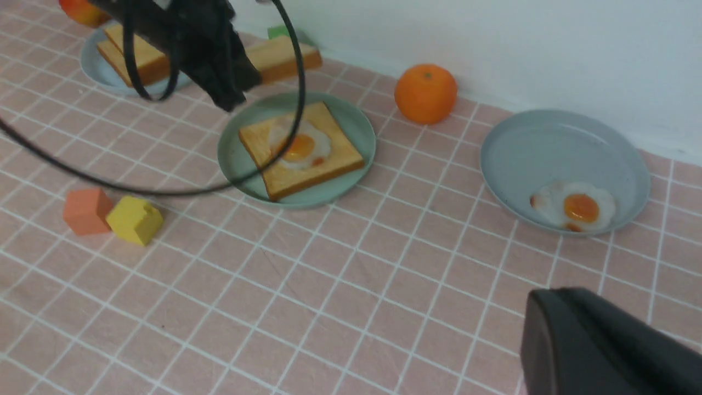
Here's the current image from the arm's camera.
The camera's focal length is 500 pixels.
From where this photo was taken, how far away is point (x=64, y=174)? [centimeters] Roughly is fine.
59 cm
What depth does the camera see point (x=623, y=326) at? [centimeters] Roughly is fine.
9 cm
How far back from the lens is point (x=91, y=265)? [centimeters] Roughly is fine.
51 cm
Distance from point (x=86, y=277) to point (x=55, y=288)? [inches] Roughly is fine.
1 in
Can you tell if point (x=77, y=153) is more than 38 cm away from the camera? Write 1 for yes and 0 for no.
1
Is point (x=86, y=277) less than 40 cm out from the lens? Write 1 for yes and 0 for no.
0
